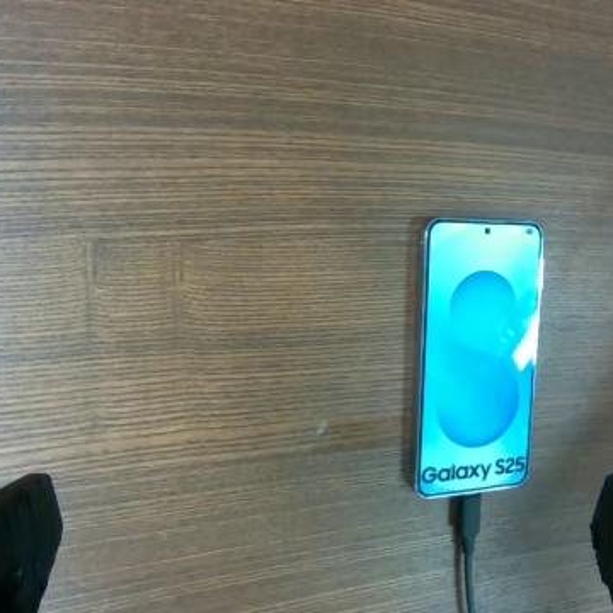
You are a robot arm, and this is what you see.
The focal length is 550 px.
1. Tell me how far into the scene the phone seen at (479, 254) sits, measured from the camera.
29 cm
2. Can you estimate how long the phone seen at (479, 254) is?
15 cm
